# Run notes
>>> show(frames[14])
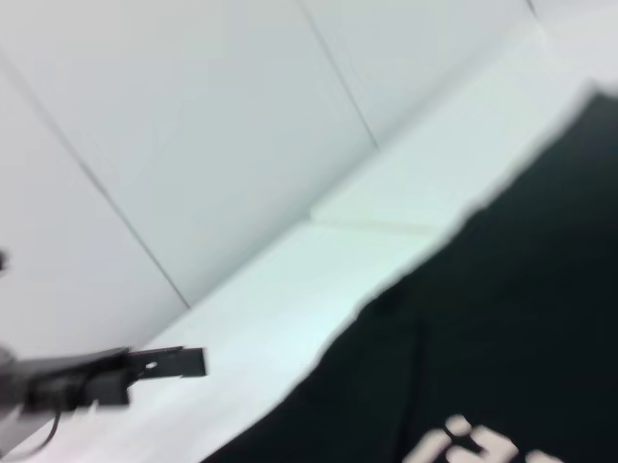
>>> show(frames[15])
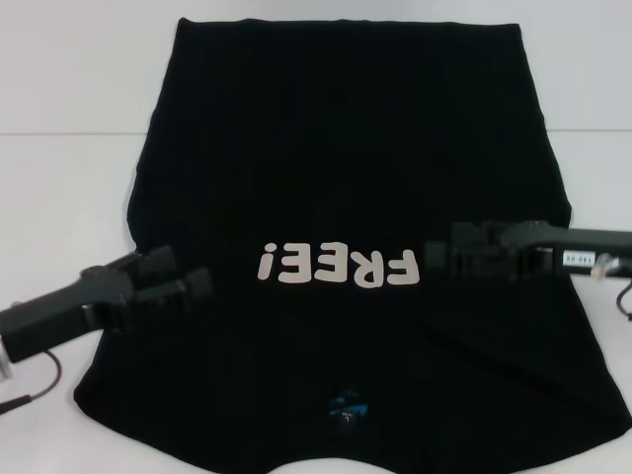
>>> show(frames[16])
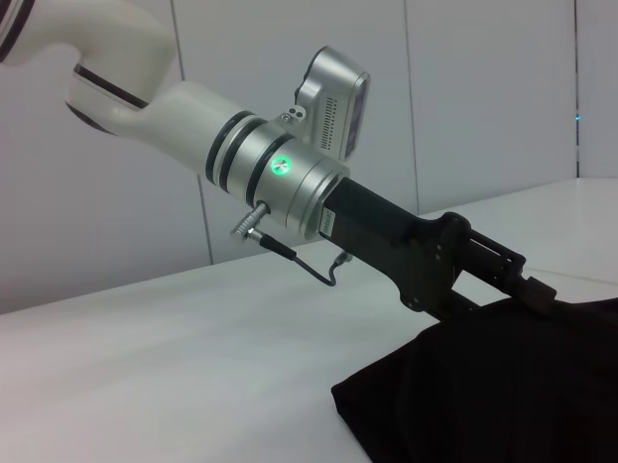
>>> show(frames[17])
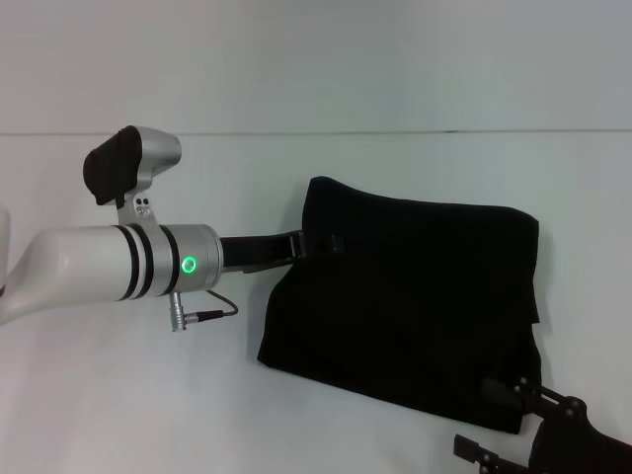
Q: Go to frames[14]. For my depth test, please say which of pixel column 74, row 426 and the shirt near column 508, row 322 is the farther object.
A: Pixel column 74, row 426
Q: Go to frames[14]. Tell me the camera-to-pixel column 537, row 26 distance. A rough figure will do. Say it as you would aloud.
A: Ninety-one centimetres
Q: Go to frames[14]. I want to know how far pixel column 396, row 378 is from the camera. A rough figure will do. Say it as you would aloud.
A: Forty-five centimetres
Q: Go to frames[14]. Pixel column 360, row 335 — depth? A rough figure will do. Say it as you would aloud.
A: Fifty-two centimetres
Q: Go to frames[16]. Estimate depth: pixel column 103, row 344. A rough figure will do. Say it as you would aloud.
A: Fifty-eight centimetres
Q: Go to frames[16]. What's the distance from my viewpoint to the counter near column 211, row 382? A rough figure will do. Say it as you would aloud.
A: Forty-six centimetres
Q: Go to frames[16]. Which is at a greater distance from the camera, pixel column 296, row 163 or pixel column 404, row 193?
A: Pixel column 404, row 193
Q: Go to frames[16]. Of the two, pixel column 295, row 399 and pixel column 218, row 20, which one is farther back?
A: Pixel column 218, row 20
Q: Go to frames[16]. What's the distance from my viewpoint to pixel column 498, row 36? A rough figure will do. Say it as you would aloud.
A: One hundred eleven centimetres
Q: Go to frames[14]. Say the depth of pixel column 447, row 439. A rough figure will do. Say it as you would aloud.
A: Thirty-eight centimetres
